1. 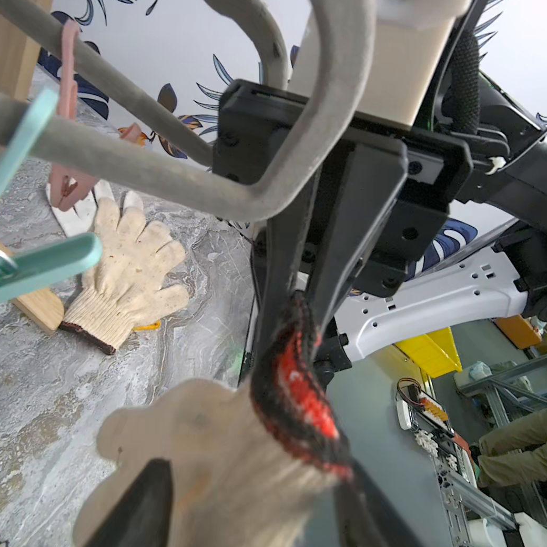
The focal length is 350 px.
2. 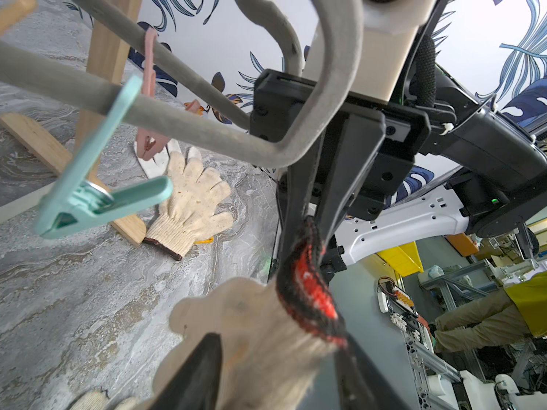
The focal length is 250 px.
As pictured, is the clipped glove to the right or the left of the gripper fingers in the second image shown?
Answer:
left
